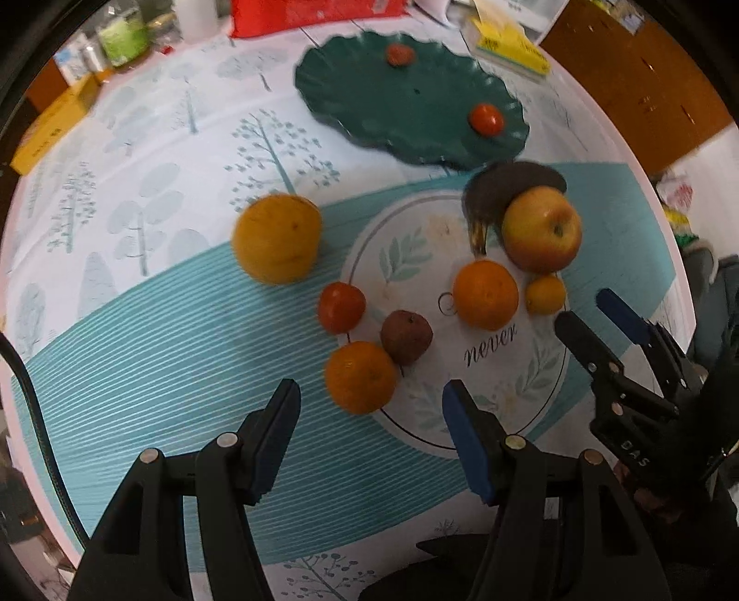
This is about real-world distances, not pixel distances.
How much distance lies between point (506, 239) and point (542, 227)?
1.30 inches

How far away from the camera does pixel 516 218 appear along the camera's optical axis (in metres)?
0.174

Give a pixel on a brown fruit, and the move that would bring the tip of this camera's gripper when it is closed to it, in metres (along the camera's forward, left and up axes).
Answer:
(406, 336), offset (0.026, -0.022, 0.022)

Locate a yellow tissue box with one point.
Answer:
[508, 42]

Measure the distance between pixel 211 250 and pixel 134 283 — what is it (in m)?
0.071

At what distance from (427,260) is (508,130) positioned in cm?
18.6

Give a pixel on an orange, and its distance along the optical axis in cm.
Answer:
[360, 377], 14.2 cm

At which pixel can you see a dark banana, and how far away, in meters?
(499, 184), 0.187 meters

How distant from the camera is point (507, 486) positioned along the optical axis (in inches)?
2.37

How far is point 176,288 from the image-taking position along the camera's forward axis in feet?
0.540

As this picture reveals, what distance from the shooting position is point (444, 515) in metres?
0.166

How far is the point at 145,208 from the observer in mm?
169

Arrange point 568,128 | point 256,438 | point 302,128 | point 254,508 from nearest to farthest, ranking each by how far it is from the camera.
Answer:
point 256,438 < point 254,508 < point 302,128 < point 568,128

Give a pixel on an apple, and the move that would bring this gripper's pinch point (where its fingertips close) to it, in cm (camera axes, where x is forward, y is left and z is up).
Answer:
[541, 229], offset (3.3, -11.9, 9.3)

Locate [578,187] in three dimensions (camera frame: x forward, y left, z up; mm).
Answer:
(247, -252, 151)

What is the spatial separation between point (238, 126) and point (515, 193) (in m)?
0.243

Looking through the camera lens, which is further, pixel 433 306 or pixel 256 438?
pixel 433 306

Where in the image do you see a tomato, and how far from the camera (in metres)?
(485, 119), 0.204 metres

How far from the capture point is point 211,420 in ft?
0.507

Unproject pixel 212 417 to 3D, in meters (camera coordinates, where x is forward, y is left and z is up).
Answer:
(0.155, 0.100, -0.067)

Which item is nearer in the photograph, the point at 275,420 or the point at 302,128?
the point at 275,420

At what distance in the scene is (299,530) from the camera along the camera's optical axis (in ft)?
0.490

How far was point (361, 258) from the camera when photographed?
188 millimetres
